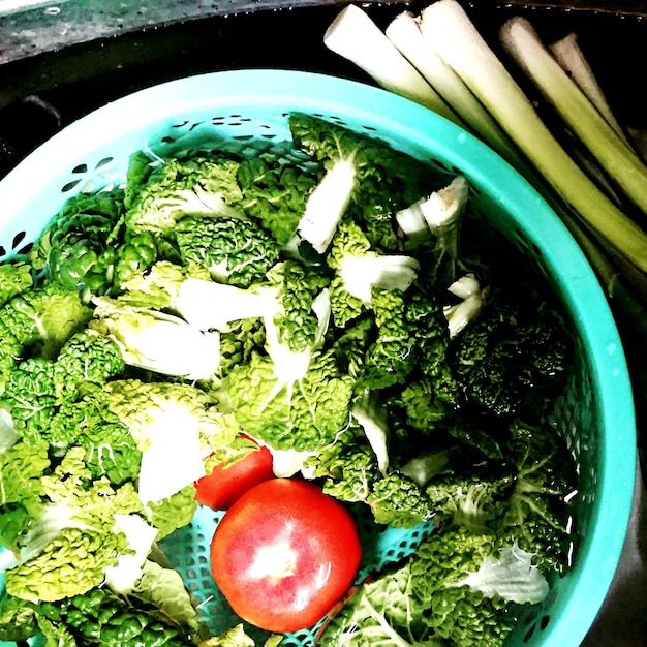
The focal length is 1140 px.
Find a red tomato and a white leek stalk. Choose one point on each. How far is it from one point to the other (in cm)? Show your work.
Red tomato: at (285, 555), depth ≈ 58.1 cm
White leek stalk: at (448, 84), depth ≈ 59.4 cm
Gap across the image ≈ 25.6 cm
Depth gap = 59.4 − 58.1 = 1.3 cm
Distance = √(gap across the image² + depth gap²) = √(25.6² + 1.3²) = 25.6 cm
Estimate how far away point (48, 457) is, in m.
0.58
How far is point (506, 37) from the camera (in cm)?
59.9
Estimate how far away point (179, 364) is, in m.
0.57
